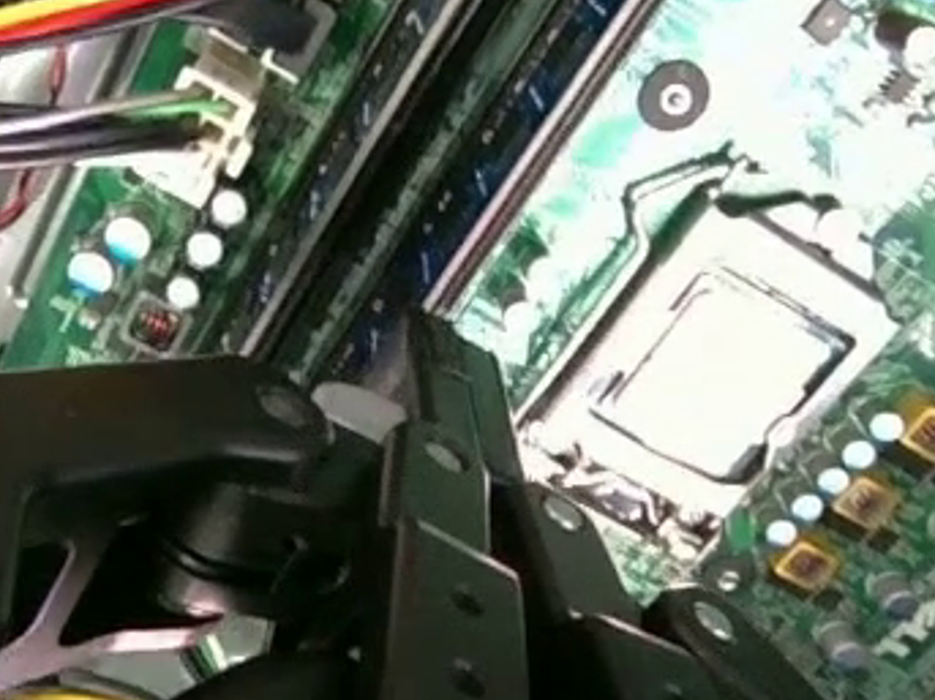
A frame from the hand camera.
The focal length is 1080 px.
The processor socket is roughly 0.057 m across.
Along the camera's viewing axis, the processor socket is 0.198 m out.
